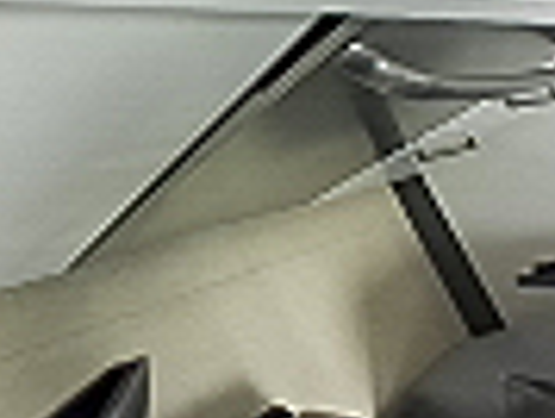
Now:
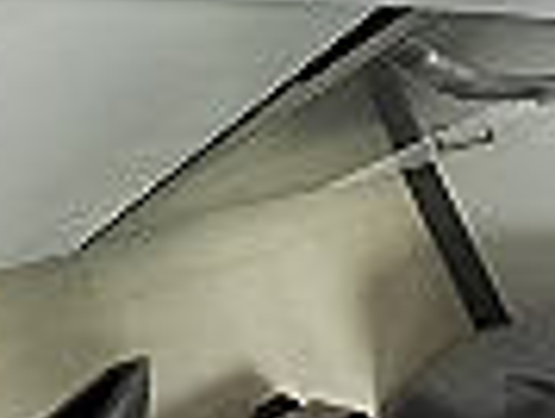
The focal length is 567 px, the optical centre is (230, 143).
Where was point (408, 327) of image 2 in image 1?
[404, 337]
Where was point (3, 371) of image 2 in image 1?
out of view
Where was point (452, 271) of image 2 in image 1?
[445, 281]
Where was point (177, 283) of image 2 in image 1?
[171, 300]
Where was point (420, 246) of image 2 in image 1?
[414, 258]
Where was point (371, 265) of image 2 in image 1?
[364, 276]
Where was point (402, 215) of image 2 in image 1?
[395, 228]
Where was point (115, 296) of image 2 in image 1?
[109, 314]
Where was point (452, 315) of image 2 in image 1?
[446, 322]
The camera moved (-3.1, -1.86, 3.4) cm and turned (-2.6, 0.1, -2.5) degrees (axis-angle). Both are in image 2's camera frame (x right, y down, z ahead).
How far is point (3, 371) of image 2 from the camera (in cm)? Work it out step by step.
Match in image 1: out of view, so can't triangulate
Depth ≈ 91.2 cm
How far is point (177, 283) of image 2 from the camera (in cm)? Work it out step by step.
Match in image 1: (171, 300)
Lens distortion: small
Corrected for the turn = (171, 300) rotated by (2.6, -0.1, 2.5) degrees = (165, 270)
Disparity in y = 270 − 283 = -13 px
Pixels from centre = 270 − 143 = 127 px
Depth = (focal length × move down − pixels from centre × move ahead) / disparity = (567 × (-1.86) − 127 × 3.4) / (-13) = (-1054.62 − 431.8) / (-13) = -1486.42 / (-13) = 114.3 cm
